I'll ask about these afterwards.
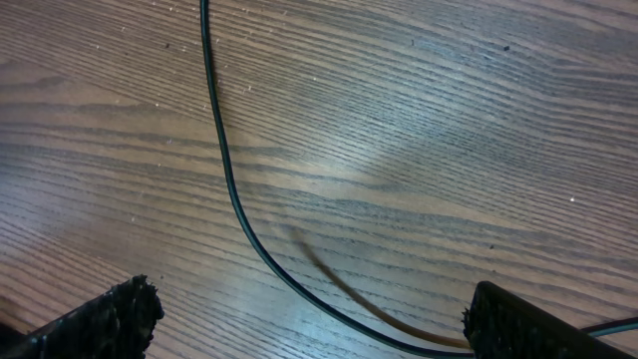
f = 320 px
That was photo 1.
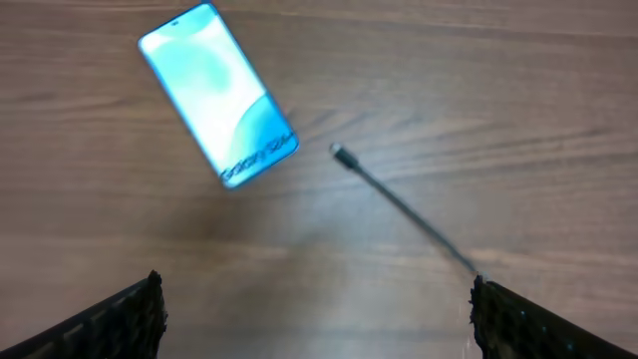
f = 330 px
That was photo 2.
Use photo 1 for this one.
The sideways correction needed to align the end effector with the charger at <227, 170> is 57 mm left.
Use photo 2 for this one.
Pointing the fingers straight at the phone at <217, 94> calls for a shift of 90 mm left and 15 mm up.
